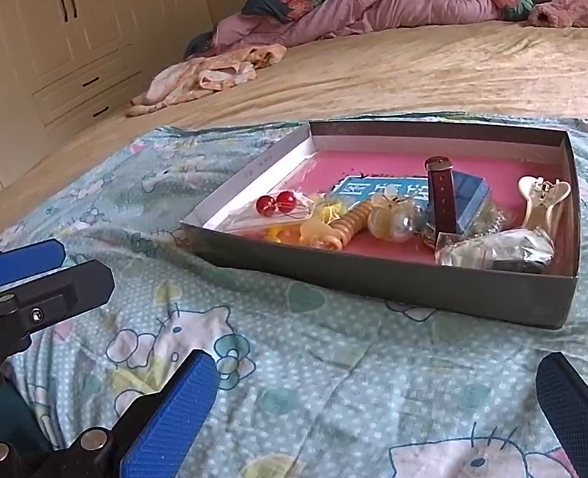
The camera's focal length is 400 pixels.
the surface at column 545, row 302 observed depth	19 centimetres
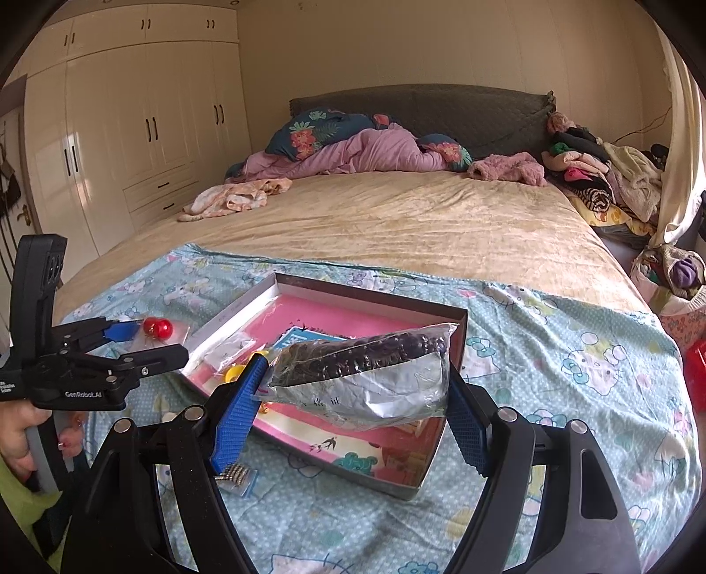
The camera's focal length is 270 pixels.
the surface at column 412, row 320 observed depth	35 centimetres
